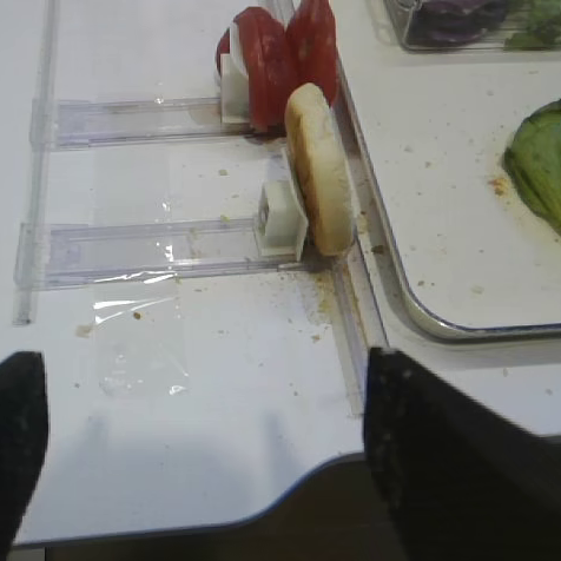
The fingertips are 0.16 m off the table.
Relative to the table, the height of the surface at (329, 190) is 0.08 m.
